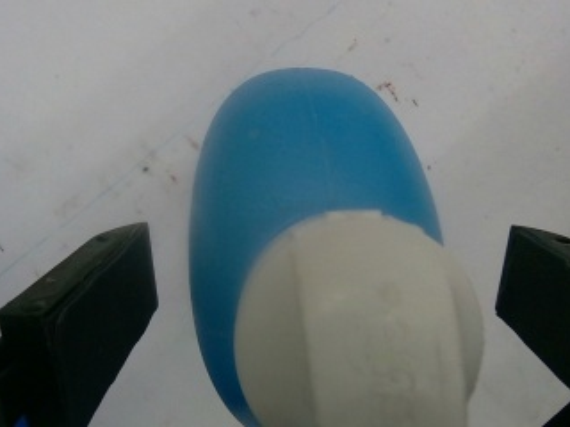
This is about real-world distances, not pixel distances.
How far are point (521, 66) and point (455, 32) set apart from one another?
0.049m

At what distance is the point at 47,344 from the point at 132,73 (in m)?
0.199

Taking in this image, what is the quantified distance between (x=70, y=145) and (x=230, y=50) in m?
0.108

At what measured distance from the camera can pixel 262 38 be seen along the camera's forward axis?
0.755 ft

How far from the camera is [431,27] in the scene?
0.239m

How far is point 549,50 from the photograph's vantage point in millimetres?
246

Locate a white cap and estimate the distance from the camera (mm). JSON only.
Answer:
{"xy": [358, 324], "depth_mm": 41}

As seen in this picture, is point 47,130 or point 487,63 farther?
point 487,63

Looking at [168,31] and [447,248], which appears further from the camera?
[447,248]

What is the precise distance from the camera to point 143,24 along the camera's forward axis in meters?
0.224

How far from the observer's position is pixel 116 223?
22.7 centimetres

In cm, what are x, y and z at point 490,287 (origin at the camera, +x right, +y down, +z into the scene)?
(13.4, 4.8, 24.9)

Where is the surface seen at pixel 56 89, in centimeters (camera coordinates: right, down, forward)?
(-13.1, -7.1, 22.1)

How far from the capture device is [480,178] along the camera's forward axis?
245 millimetres

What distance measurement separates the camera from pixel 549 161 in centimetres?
24.9

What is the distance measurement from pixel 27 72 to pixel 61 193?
7.1 centimetres

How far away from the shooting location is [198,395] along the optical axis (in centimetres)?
23.6

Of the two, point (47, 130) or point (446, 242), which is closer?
point (47, 130)
